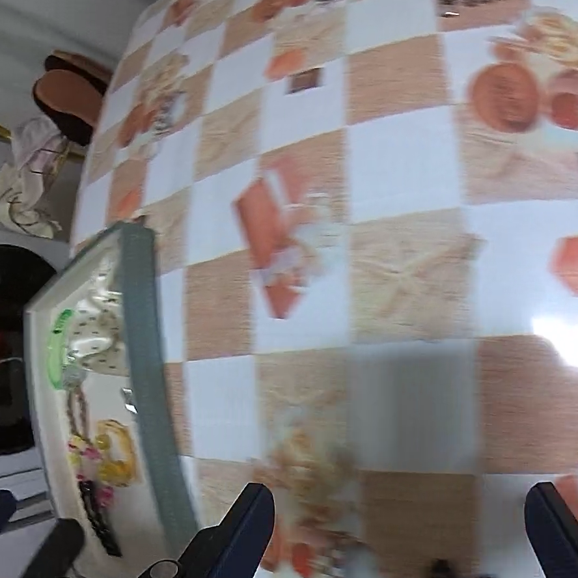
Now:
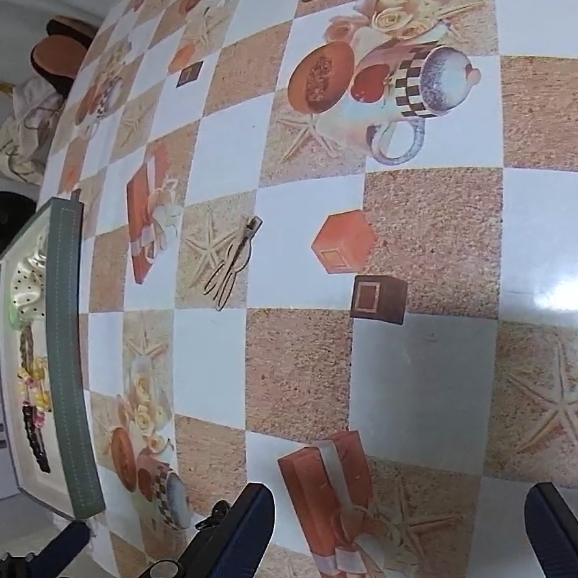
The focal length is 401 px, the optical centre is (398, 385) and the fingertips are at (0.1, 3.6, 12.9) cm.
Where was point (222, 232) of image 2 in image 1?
[420, 252]
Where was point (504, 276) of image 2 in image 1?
out of view
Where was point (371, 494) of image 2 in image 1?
out of view
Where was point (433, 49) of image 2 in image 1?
out of view
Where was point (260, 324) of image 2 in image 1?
[494, 353]
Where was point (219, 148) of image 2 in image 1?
[388, 160]
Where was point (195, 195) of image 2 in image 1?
[364, 211]
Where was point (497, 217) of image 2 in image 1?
out of view
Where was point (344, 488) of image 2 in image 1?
out of view
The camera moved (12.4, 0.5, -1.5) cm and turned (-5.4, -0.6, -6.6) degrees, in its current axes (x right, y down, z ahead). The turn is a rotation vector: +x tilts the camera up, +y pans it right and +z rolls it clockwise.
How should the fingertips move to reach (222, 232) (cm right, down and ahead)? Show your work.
Same point in image 1: (420, 252)
Lens distortion: too large to triangulate
Estimated depth ≈ 20.3 cm
Right of the camera ≈ -10.2 cm
Down from the camera ≈ -8.8 cm
From the fingertips = (right, down, depth) - fingertips = (-10.2, -8.8, 20.3) - (0.1, 3.6, 12.9) = (-10.3, -12.4, 7.4) cm
Between the fingers? no
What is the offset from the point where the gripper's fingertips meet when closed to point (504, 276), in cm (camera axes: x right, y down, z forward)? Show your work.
Same point in image 1: out of view, so can't triangulate
Estimated depth ≈ 15.7 cm
Right of the camera ≈ 4.4 cm
Down from the camera ≈ -4.5 cm
From the fingertips = (right, down, depth) - fingertips = (4.4, -4.5, 15.7) - (0.1, 3.6, 12.9) = (4.3, -8.1, 2.8) cm
Between the fingers? no
